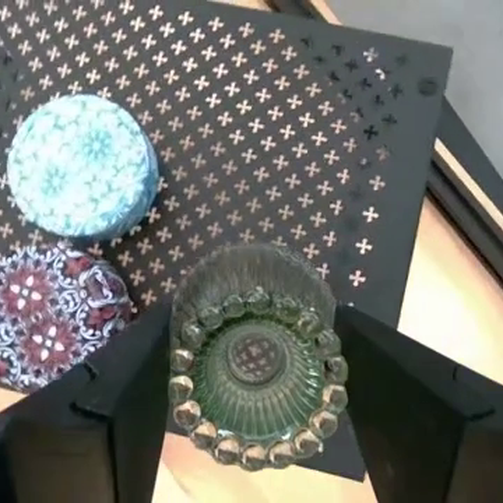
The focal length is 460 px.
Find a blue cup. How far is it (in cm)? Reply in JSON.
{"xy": [81, 162], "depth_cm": 19.4}
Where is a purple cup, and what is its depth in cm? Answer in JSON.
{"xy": [44, 317], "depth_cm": 18.5}
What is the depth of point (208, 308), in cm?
9.5
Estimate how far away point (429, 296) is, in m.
0.35
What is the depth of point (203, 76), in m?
0.23
